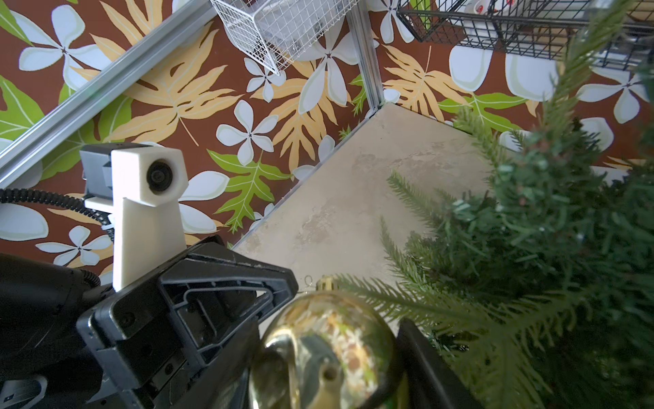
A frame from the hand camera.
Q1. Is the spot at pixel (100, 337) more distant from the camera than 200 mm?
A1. No

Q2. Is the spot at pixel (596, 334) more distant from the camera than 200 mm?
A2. No

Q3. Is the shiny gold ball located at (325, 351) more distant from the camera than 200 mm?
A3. No

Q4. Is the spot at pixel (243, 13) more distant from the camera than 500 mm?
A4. No

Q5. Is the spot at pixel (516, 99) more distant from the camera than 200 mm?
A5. Yes

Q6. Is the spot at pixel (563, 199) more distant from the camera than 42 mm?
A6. Yes

